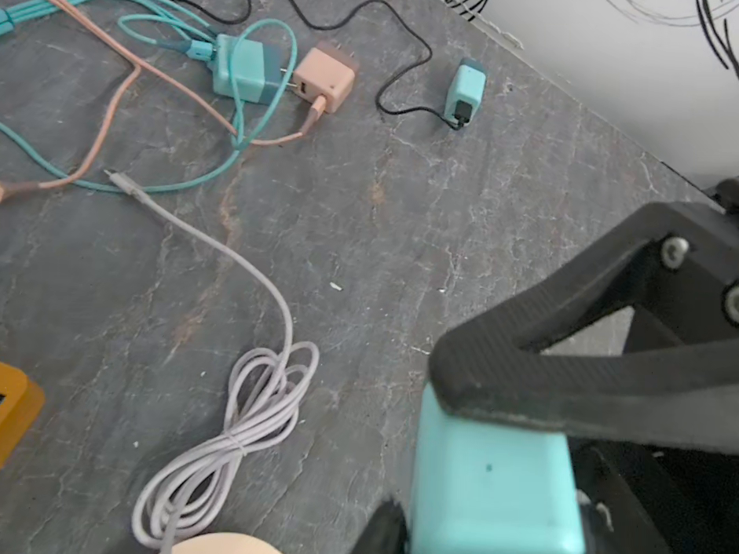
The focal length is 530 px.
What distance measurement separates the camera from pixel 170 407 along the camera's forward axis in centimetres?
35.2

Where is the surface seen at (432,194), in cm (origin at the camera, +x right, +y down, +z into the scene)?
(5.6, -6.6, 45.0)

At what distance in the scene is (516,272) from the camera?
1.436ft

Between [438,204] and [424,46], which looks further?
[424,46]

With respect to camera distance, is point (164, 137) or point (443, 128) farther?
point (443, 128)

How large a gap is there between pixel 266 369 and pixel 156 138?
18.1 cm

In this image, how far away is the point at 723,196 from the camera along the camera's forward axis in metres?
0.12

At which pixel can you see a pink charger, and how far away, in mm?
(326, 74), 445 mm

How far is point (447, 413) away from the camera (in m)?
0.09

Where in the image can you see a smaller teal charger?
[467,93]

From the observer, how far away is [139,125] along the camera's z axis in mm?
421

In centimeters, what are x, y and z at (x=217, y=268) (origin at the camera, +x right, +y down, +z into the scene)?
(-9.7, -0.7, 39.0)

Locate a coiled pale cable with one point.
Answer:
(267, 391)

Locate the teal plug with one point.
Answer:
(491, 523)

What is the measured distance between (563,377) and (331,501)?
11.29 inches

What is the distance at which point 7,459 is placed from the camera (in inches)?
12.97

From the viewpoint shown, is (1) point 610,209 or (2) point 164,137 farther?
(1) point 610,209

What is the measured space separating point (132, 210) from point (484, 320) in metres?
0.35

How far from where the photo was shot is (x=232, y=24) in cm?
47.5

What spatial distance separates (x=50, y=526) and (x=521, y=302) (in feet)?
1.01

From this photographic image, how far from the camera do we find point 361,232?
1.389ft
